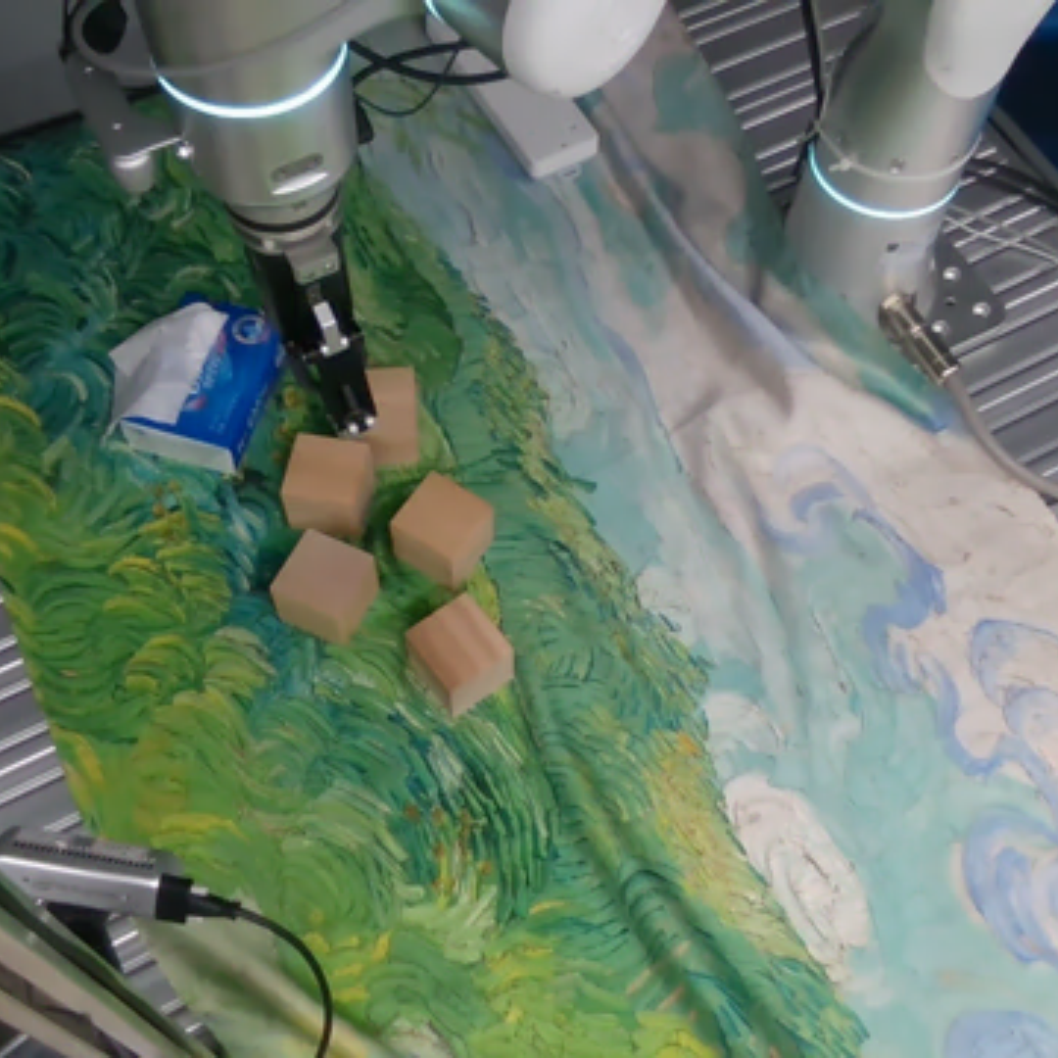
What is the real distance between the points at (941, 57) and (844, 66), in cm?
10.0
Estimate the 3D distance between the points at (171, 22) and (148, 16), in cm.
2.0
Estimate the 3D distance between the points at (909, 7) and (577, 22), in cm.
39.6
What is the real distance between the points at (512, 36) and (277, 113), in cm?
13.8
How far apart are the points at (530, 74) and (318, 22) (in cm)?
10.9
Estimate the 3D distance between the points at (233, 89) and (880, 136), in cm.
54.1
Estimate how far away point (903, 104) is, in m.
0.982
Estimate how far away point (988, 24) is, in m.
0.902
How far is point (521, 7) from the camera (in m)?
0.614
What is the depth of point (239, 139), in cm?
69.8
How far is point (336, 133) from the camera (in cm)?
72.8
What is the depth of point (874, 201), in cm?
107.0
